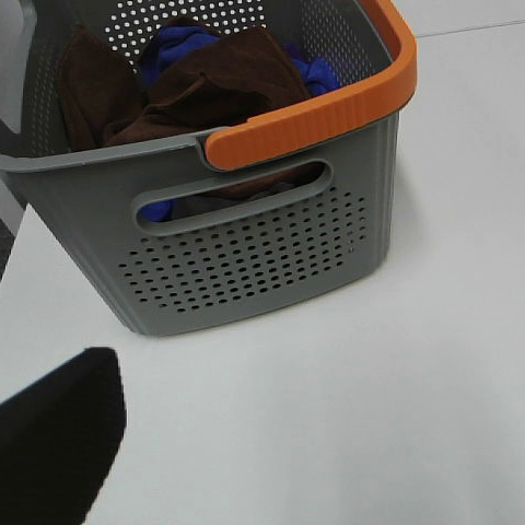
Looking at the grey perforated basket located at [247, 251] and the dark reddish-brown towel located at [213, 82], the one closer to the robot's fingers is the grey perforated basket.
